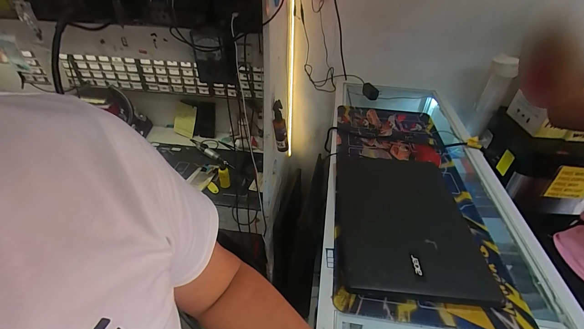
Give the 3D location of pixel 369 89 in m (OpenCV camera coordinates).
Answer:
(0.280, -0.270, 1.012)

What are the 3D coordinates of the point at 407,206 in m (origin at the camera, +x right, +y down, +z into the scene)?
(0.244, 0.089, 0.596)

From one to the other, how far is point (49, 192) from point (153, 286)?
9.3cm

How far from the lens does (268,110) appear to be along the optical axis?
0.796m

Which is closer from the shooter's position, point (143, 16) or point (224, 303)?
point (224, 303)

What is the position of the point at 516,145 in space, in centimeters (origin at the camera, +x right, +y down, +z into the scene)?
(74.6, -6.3, 93.4)

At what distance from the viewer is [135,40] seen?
0.883m

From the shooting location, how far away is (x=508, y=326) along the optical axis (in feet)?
1.369

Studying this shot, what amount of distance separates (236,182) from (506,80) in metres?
0.975

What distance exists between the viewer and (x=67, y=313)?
15.3cm

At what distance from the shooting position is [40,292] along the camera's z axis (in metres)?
0.145

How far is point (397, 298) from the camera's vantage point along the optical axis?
1.425 ft

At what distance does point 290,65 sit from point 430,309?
913 mm

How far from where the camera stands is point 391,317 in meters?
0.422

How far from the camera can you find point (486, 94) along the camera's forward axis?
94.2 cm

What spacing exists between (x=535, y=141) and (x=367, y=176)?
0.664 meters

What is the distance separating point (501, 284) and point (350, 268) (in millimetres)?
257

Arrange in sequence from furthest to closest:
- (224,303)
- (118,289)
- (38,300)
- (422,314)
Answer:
(422,314) → (224,303) → (118,289) → (38,300)

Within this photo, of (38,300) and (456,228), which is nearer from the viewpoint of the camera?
(38,300)

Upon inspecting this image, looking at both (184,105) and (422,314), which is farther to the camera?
(184,105)

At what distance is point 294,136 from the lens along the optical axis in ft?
5.105

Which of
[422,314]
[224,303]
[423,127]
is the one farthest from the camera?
[423,127]

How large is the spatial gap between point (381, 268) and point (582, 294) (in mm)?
646
